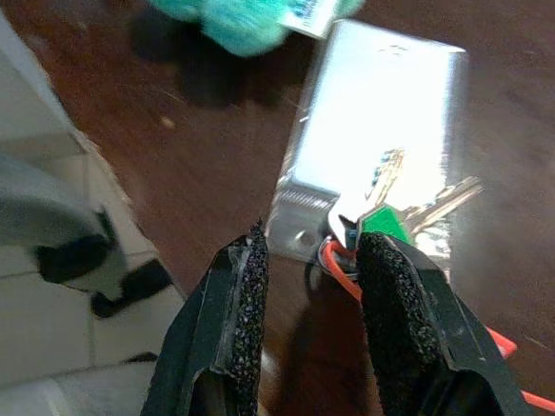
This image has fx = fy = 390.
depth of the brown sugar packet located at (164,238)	brown sugar packet not found
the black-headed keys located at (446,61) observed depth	not in view
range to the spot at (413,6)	180mm
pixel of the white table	not in this picture
